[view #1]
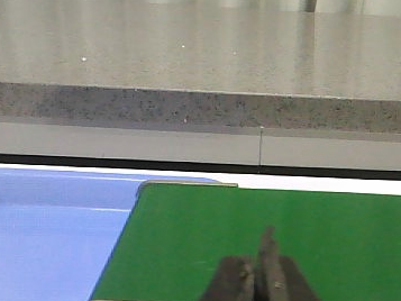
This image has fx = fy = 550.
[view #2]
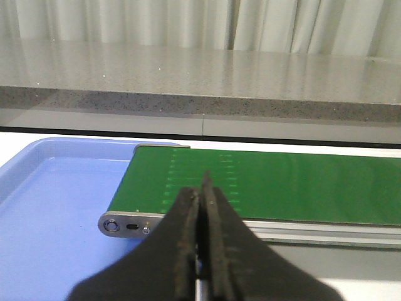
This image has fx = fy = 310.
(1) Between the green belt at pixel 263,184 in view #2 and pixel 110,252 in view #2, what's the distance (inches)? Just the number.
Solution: 7.4
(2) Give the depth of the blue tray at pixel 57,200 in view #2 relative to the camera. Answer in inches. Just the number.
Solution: 16.3
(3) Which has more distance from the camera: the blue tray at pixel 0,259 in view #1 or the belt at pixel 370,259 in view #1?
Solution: blue tray
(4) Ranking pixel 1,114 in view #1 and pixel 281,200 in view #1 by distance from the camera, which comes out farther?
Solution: pixel 1,114 in view #1
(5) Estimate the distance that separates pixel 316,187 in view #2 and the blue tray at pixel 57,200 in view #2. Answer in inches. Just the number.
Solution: 13.1
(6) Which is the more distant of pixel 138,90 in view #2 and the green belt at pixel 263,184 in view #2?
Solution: pixel 138,90 in view #2
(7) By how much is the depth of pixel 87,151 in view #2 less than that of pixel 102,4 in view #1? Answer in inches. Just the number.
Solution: 22.7
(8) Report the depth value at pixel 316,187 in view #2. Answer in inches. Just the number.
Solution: 14.1
